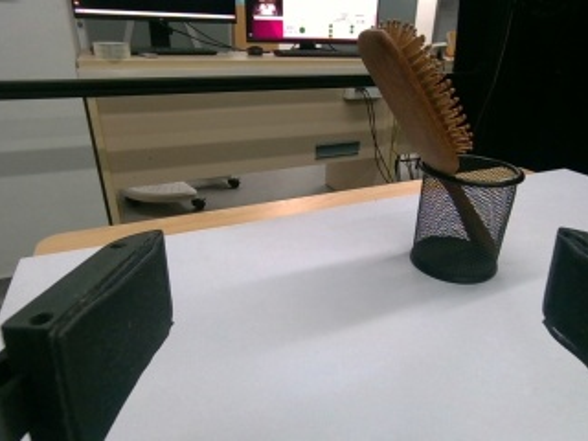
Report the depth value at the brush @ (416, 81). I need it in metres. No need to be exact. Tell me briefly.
Relative to the camera, the brush @ (416, 81) sits at a depth of 0.3 m.

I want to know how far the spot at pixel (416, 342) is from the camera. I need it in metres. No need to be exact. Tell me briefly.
Looking through the camera, the spot at pixel (416, 342) is about 0.3 m away.

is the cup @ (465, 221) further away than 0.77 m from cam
No.

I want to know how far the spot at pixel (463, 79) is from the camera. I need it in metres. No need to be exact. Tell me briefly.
Measured from the camera, the spot at pixel (463, 79) is 1.4 m away.

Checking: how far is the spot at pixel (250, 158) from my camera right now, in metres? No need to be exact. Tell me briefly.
The distance between the lens and the spot at pixel (250, 158) is 1.6 m.

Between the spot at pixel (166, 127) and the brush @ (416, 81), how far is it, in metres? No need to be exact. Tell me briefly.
Going straight from the brush @ (416, 81) to the spot at pixel (166, 127) covers 1.3 m.

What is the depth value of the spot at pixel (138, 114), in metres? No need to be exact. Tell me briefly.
Along the camera's viewing axis, the spot at pixel (138, 114) is 1.3 m out.

